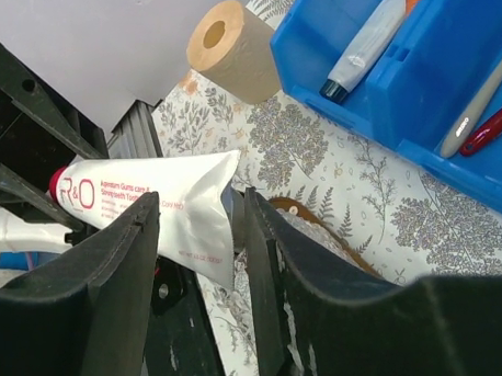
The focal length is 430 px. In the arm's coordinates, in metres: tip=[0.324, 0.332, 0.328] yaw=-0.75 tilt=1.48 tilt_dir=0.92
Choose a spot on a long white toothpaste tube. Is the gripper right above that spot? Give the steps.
Long white toothpaste tube: at (93, 189)
Spot straight below the gripper: (209, 202)
Offset right in the image ~ -0.081 m
Offset up in the image ~ 0.033 m
Image right, in the arm's axes = (cos(yaw), sin(yaw)) = (cos(-0.75), sin(-0.75)) = (0.732, -0.682)
Image up, in the arm's axes = (-sin(yaw), cos(yaw)) = (0.682, 0.732)
Move = offset right * image right + offset up * image up = -0.081 * (0.732, -0.682) + 0.033 * (0.682, 0.732) = (-0.037, 0.079) m
New position = tip + move = (0.324, 0.332) + (-0.037, 0.079) = (0.287, 0.411) m
Length of the move = sqrt((-0.037)**2 + 0.079**2) = 0.087 m
Lined up (within 0.02 m)? 0.087 >= 0.02, so no
